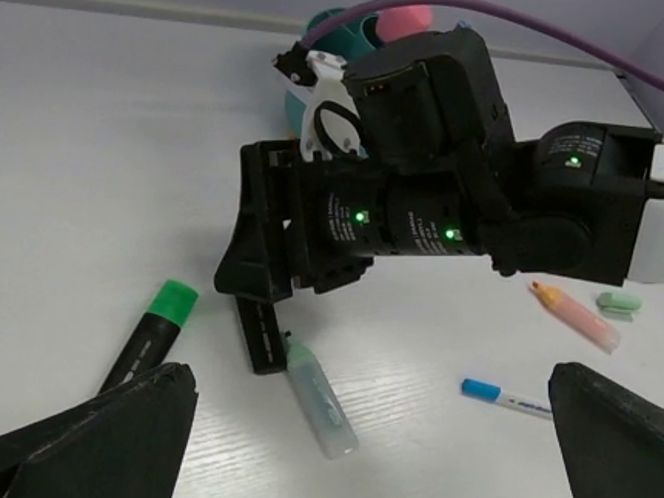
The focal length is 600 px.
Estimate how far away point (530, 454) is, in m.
0.49
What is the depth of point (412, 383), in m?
0.48
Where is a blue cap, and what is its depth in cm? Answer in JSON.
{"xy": [479, 390], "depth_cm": 49.5}
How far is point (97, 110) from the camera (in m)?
0.50
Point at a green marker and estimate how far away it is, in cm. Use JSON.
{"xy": [159, 329], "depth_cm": 40.4}
